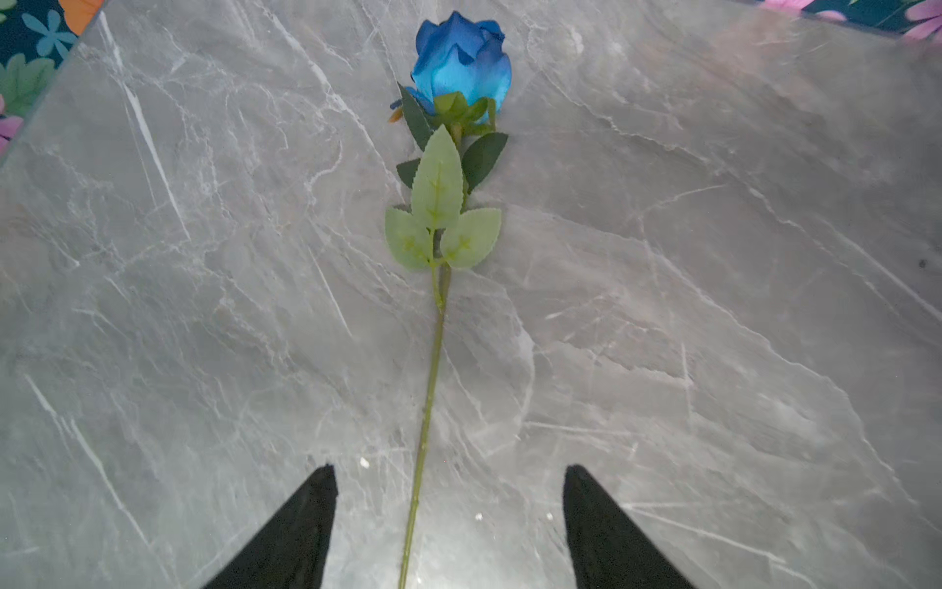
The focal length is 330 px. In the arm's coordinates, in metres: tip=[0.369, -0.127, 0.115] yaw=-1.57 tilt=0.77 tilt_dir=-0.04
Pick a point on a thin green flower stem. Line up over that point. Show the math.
Thin green flower stem: at (446, 268)
Going straight down, the gripper lands at: (441, 448)
Error right in the image: about 0.002 m
Error up in the image: about 0.102 m
Image right, in the arm's axes = (cos(yaw), sin(yaw)) = (cos(-1.57), sin(-1.57)) = (0.001, -1.000)
Image up, in the arm's axes = (-sin(yaw), cos(yaw)) = (1.000, 0.001)
Move = error right * image right + error up * image up = 0.002 * (0.001, -1.000) + 0.102 * (1.000, 0.001) = (0.102, -0.002) m
New position = tip + move = (0.369, -0.127) + (0.102, -0.002) = (0.471, -0.129) m
Length of the move = sqrt(0.102^2 + (-0.002)^2) = 0.102 m
Lined up before the move (within 0.02 m)? 0.102 >= 0.02, so no
